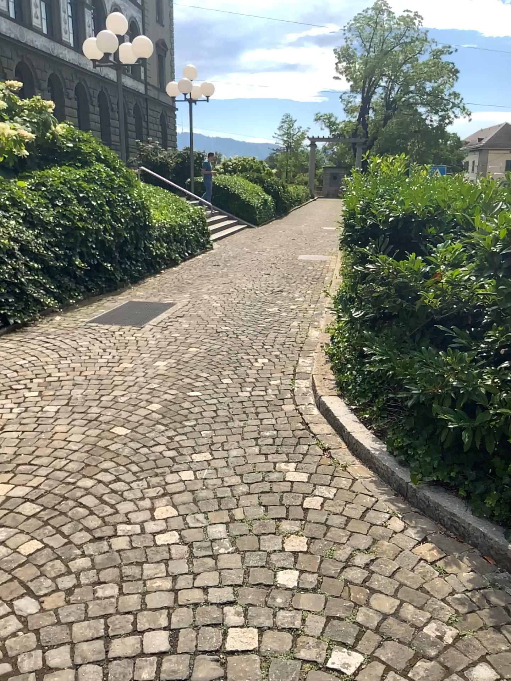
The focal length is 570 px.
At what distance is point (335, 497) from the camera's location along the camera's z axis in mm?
2699

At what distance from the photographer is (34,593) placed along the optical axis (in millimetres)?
2033

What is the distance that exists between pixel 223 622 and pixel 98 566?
23.0 inches

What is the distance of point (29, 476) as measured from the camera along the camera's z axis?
2.89 meters

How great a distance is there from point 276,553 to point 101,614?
2.31 feet

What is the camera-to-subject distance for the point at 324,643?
181 centimetres

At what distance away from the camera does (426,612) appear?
194cm

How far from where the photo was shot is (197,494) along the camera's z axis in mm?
2754

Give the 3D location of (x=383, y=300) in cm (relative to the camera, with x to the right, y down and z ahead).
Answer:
(82, -21, 363)

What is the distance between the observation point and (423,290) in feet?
9.99

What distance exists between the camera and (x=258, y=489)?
2.80 metres

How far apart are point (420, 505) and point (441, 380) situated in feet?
1.97

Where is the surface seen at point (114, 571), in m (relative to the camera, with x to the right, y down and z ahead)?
(-0.53, 0.91, 2.16)

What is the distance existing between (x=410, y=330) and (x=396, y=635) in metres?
1.81

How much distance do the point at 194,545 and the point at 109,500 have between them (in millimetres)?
564

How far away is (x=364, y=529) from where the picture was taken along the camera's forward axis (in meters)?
2.43

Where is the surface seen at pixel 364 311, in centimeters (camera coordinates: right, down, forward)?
(74, -15, 381)
